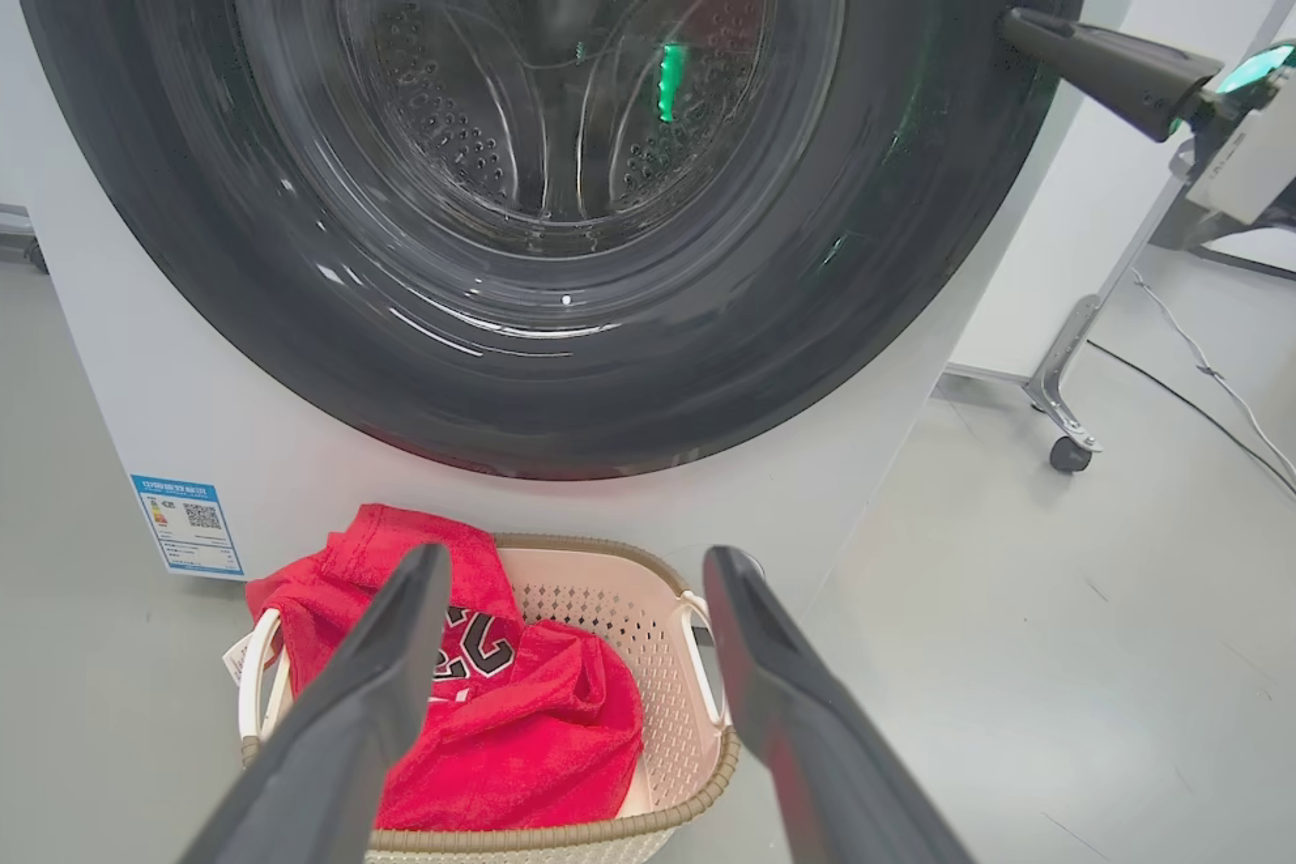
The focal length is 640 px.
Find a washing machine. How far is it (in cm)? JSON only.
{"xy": [520, 265], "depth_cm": 41.6}
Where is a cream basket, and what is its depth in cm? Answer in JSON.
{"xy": [602, 586], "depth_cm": 52.2}
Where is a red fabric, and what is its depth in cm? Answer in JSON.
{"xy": [520, 760], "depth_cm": 43.4}
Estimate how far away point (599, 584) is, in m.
0.523
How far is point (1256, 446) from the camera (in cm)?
127.8
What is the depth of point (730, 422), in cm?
41.0
